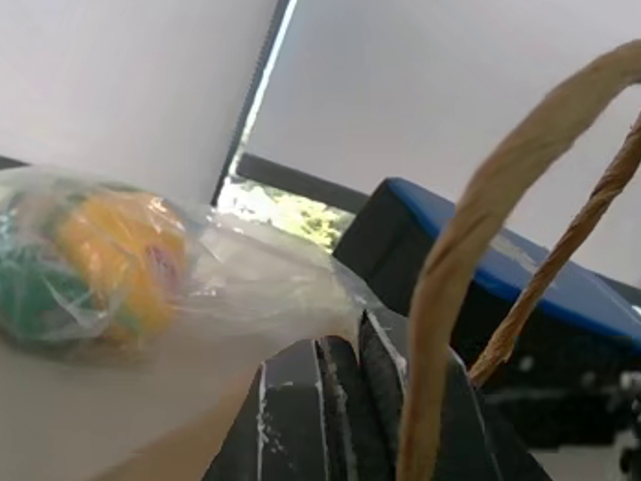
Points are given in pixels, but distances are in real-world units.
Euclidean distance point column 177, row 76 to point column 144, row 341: 389 mm
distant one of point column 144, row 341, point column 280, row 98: point column 280, row 98
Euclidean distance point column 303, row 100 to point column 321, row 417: 791 mm
